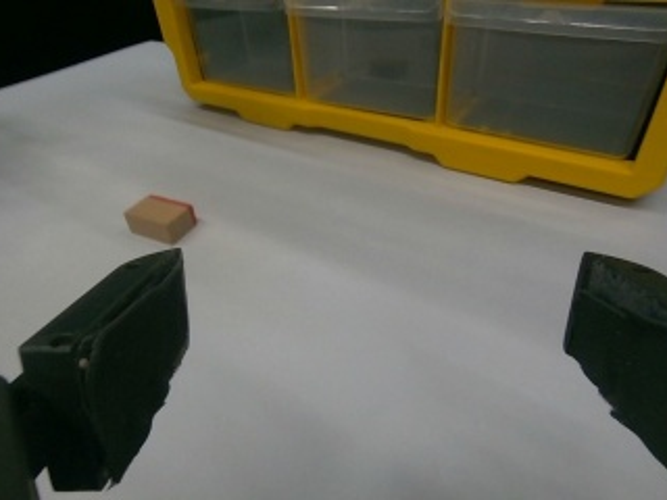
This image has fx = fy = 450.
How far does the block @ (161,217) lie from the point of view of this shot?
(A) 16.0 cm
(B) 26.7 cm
(B)
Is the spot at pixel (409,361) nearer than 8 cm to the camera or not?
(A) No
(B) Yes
(A)
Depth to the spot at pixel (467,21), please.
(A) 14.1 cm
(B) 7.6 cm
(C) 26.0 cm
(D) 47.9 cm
(C)
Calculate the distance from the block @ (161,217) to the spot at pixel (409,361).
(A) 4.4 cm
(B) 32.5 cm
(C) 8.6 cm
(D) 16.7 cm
(D)
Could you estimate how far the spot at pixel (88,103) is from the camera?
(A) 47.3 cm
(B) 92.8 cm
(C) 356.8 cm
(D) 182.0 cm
(A)
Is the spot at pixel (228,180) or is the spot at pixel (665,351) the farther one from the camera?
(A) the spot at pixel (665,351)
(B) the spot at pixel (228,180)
(B)
